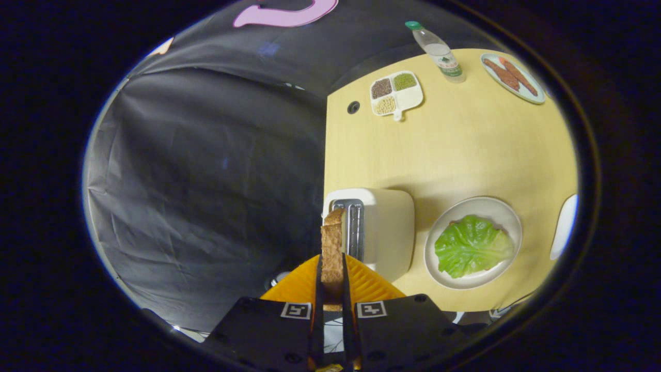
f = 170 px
- the spot at [370, 128] or the spot at [310, 283] farther away: the spot at [370, 128]
- the spot at [450, 208] depth value: 0.260 m
- front-most of the spot at [351, 160], the spot at [290, 245]: the spot at [351, 160]
- less depth (the spot at [453, 207] vs the spot at [357, 67]): the spot at [453, 207]
- distance the spot at [351, 160] to the spot at [370, 128]: 0.126 m
- Euclidean distance the spot at [357, 67] to the spot at [450, 208]: 0.674 m
